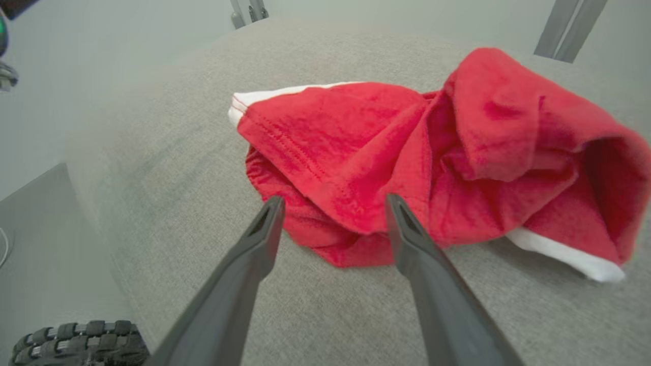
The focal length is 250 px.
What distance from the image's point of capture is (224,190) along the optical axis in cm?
21.1

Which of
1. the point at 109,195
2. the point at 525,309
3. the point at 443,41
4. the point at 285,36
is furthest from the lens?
the point at 285,36

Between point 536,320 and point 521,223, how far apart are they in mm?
61

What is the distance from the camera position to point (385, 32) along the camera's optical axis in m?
0.368

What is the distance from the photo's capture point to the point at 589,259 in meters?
0.100

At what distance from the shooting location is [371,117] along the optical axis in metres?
0.154

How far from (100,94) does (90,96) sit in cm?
3.0

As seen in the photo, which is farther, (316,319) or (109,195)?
(109,195)

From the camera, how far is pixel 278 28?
1.393 ft

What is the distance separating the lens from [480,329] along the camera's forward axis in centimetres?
5.7

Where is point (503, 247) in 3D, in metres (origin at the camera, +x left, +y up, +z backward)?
(-0.107, -0.039, -0.149)

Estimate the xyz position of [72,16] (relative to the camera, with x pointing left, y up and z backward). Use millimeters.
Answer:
(730, 482, -678)

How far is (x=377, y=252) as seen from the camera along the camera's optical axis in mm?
144

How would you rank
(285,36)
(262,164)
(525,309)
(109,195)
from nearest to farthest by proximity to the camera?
(525,309), (262,164), (109,195), (285,36)

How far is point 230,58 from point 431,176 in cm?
35.5

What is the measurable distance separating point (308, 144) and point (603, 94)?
1.003 ft

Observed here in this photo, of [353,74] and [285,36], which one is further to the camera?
[285,36]

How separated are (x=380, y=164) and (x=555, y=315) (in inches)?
4.73

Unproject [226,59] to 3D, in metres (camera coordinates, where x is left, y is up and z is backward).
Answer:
(0.145, 0.180, -0.365)

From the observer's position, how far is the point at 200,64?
0.369m

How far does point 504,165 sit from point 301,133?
0.102 m

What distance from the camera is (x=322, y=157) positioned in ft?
0.489

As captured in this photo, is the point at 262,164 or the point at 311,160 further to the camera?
the point at 262,164
